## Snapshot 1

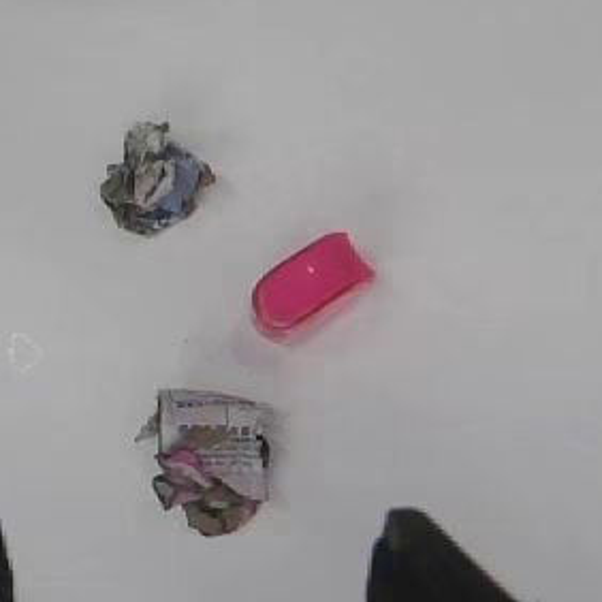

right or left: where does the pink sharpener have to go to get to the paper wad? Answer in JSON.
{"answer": "left"}
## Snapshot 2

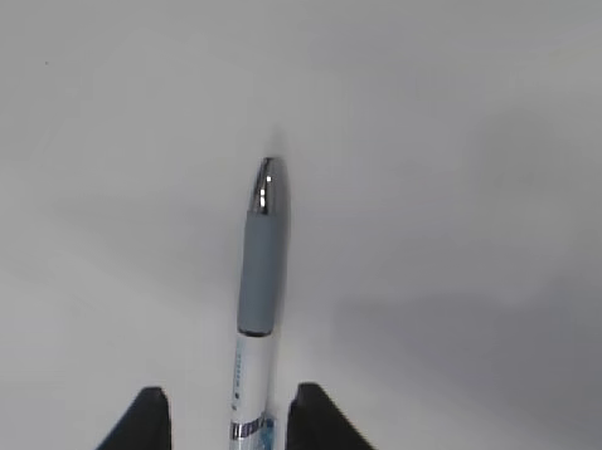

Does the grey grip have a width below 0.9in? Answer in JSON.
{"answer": true}
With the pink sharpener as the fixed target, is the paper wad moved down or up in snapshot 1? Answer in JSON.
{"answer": "up"}
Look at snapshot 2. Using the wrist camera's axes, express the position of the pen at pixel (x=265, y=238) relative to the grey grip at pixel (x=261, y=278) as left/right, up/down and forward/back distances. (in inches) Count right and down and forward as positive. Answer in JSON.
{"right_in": 0.0, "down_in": -0.5, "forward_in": -0.1}
